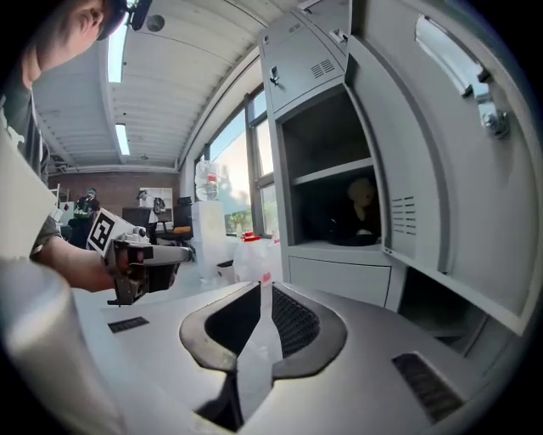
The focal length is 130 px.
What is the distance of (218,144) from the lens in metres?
2.341

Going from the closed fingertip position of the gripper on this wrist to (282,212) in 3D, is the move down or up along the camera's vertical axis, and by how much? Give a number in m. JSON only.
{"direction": "up", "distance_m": 0.069}

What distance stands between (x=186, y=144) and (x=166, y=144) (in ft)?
1.886

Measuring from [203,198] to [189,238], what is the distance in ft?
4.322

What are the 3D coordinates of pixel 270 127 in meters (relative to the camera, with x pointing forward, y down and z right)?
(0.392, -0.313, -0.003)

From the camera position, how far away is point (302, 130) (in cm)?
40.4

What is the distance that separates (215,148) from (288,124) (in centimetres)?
270.1

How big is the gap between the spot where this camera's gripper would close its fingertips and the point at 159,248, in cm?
17.7

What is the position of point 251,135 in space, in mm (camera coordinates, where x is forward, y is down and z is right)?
(1507, -1083, -255)

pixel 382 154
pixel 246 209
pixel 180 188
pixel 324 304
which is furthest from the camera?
pixel 180 188

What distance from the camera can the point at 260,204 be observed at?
1553 millimetres

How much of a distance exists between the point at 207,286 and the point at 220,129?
2759 millimetres

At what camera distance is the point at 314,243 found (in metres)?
0.365

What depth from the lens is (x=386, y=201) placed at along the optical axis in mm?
200

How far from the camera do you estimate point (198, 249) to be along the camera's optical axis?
1221 mm

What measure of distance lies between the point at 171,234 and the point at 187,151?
232.6 cm

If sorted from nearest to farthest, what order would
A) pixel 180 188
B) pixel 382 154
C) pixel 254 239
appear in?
pixel 382 154 → pixel 254 239 → pixel 180 188

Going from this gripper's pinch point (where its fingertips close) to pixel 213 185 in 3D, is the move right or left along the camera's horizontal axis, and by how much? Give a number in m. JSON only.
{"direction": "left", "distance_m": 0.626}

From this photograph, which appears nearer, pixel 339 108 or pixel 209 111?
pixel 339 108

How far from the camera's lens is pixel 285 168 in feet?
1.257

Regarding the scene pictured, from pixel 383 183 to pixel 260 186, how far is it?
1.377 meters

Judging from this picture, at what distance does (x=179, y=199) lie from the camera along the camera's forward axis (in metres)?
2.291

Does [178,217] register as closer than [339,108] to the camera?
No

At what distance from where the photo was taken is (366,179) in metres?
0.351

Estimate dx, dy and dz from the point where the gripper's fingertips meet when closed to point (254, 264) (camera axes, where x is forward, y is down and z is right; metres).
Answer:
(0.685, 0.245, -0.101)

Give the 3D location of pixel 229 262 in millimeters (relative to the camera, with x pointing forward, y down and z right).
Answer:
(1214, 440, -414)

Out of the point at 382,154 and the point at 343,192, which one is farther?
the point at 343,192
